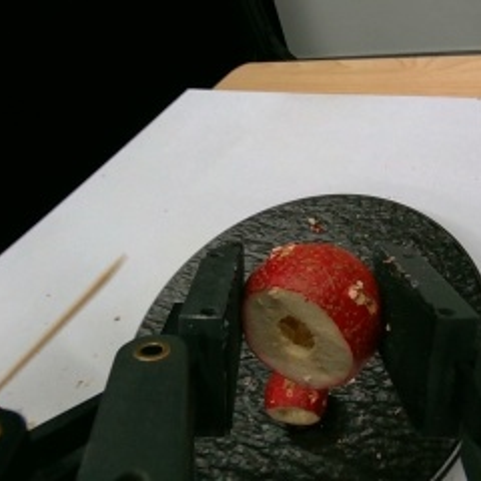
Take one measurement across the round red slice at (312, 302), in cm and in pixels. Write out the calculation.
Physical size ~ 3.1 cm
Edge pixels: (312, 243), (312, 387)
Apparent size = 387 - 243 = 144 px
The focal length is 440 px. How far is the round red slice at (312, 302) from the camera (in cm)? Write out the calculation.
Depth = focal length * physical size / apparent size = 440 * 3.1 / 144 = 9.5 cm
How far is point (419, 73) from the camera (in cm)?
41.5
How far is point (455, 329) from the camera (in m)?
0.07
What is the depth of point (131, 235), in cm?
41.5
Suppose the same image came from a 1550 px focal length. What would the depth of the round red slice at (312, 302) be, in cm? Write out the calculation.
Depth = focal length * physical size / apparent size = 1550 * 3.1 / 144 = 33.4 cm
